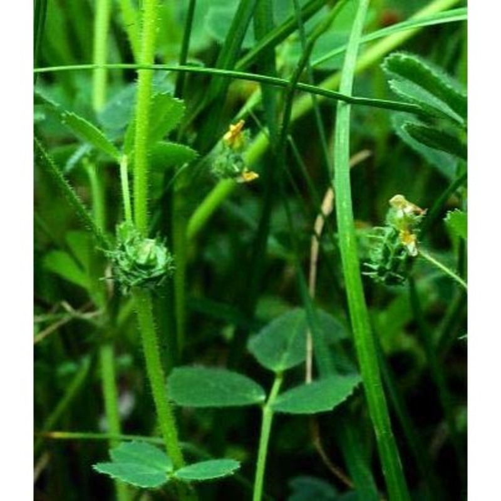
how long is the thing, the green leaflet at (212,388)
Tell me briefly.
Probably 0.017 meters.
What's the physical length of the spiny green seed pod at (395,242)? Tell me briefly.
close to 0.013 meters
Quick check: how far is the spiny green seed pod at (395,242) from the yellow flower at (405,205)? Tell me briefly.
Roughly 0.006 meters.
